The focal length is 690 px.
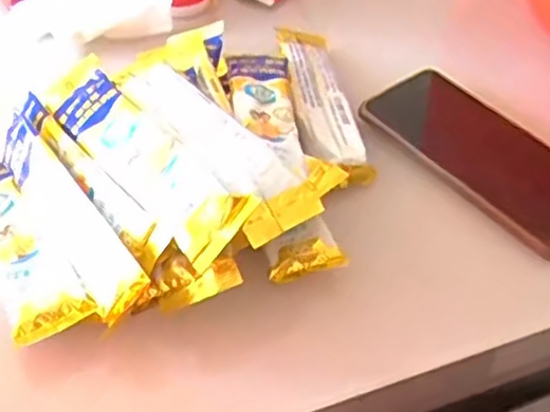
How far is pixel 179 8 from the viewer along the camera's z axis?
55.6 cm

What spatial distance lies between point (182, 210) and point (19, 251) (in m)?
0.10

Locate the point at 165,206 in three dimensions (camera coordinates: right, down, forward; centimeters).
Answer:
(-5.5, 0.0, 34.9)

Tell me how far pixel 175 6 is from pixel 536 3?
0.29 metres

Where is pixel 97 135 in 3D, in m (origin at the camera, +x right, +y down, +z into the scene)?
(-0.100, -0.040, 0.390)

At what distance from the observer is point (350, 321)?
1.331 feet

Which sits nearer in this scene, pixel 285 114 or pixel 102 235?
pixel 102 235

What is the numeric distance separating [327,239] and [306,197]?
0.149 feet

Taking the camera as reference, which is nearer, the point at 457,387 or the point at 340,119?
the point at 457,387

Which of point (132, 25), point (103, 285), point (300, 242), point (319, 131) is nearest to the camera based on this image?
point (103, 285)

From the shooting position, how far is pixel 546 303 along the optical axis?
0.39 m

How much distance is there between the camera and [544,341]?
39.2 centimetres

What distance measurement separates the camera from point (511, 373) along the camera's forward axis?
0.40 metres

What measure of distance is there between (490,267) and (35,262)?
0.26 metres

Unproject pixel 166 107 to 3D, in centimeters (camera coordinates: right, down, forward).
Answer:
(-6.2, -5.7, 39.8)

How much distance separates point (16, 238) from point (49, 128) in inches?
2.74

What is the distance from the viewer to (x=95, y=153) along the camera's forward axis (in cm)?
38.5

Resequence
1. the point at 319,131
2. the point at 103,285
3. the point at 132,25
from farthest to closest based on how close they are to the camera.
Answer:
1. the point at 132,25
2. the point at 319,131
3. the point at 103,285

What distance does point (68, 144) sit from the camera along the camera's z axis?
1.292 ft

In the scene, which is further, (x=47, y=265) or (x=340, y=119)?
(x=340, y=119)

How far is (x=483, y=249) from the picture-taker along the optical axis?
0.42 metres

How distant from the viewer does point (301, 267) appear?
0.38m

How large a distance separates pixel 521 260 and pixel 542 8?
0.787 feet
